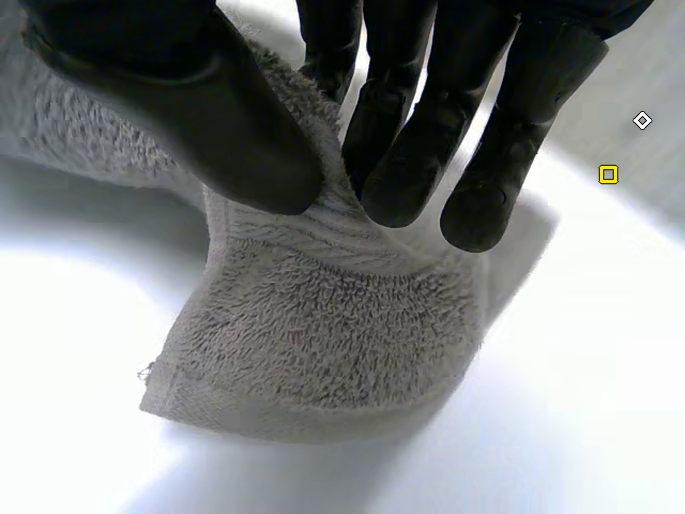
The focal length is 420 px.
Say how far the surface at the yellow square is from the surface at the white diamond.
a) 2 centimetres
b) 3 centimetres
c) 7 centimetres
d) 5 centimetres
c) 7 centimetres

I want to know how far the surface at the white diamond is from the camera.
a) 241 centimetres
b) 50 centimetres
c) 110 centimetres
b) 50 centimetres

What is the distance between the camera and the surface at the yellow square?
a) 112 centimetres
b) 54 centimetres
b) 54 centimetres

